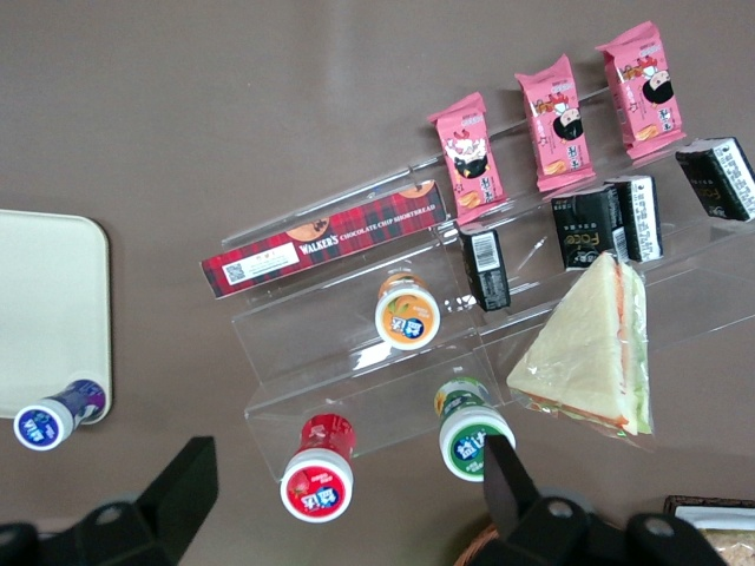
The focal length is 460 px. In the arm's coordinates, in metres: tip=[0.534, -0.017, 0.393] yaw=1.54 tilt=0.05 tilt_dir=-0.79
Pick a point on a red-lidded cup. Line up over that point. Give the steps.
Red-lidded cup: pixel (317, 484)
Where the gripper would land: (381, 301)
Gap right in the image ~ -0.050 m
Gap up in the image ~ -0.128 m
Image right, in the arm's axes = (cos(yaw), sin(yaw)) = (cos(1.54), sin(1.54)) = (0.031, 1.000)
Image up, in the arm's axes = (-sin(yaw), cos(yaw)) = (-1.000, 0.031)
Move = gap right * image right + gap up * image up = -0.050 * (0.031, 1.000) + (-0.128) * (-1.000, 0.031) = (0.126, -0.054) m
Target = tip + move = (0.534, -0.017) + (0.126, -0.054) = (0.660, -0.071) m
Distance to move = sqrt(0.126**2 + (-0.054)**2) = 0.137 m
Lined up to begin with (within 0.02 m)? 0.137 >= 0.02, so no
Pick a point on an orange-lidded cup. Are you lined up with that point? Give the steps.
Orange-lidded cup: pixel (407, 317)
Where the gripper would land: (381, 301)
Gap right in the image ~ 0.021 m
Gap up in the image ~ -0.013 m
Image right, in the arm's axes = (cos(yaw), sin(yaw)) = (cos(1.54), sin(1.54)) = (0.031, 1.000)
Image up, in the arm's axes = (-sin(yaw), cos(yaw)) = (-1.000, 0.031)
Move = gap right * image right + gap up * image up = 0.021 * (0.031, 1.000) + (-0.013) * (-1.000, 0.031) = (0.014, 0.021) m
Target = tip + move = (0.534, -0.017) + (0.014, 0.021) = (0.548, 0.004) m
Distance to move = sqrt(0.014**2 + 0.021**2) = 0.025 m
Lined up (within 0.02 m)? 0.025 >= 0.02, so no
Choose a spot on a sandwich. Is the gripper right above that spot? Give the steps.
Sandwich: pixel (589, 354)
Where the gripper would land: (381, 301)
Gap right in the image ~ 0.156 m
Gap up in the image ~ -0.033 m
Image right, in the arm's axes = (cos(yaw), sin(yaw)) = (cos(1.54), sin(1.54)) = (0.031, 1.000)
Image up, in the arm's axes = (-sin(yaw), cos(yaw)) = (-1.000, 0.031)
Move = gap right * image right + gap up * image up = 0.156 * (0.031, 1.000) + (-0.033) * (-1.000, 0.031) = (0.038, 0.155) m
Target = tip + move = (0.534, -0.017) + (0.038, 0.155) = (0.572, 0.138) m
Distance to move = sqrt(0.038**2 + 0.155**2) = 0.160 m
Lined up (within 0.02 m)? 0.160 >= 0.02, so no
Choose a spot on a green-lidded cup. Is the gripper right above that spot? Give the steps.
Green-lidded cup: pixel (468, 439)
Where the gripper would land: (381, 301)
Gap right in the image ~ 0.064 m
Gap up in the image ~ -0.092 m
Image right, in the arm's axes = (cos(yaw), sin(yaw)) = (cos(1.54), sin(1.54)) = (0.031, 1.000)
Image up, in the arm's axes = (-sin(yaw), cos(yaw)) = (-1.000, 0.031)
Move = gap right * image right + gap up * image up = 0.064 * (0.031, 1.000) + (-0.092) * (-1.000, 0.031) = (0.094, 0.061) m
Target = tip + move = (0.534, -0.017) + (0.094, 0.061) = (0.628, 0.044) m
Distance to move = sqrt(0.094**2 + 0.061**2) = 0.112 m
Lined up (within 0.02 m)? 0.112 >= 0.02, so no
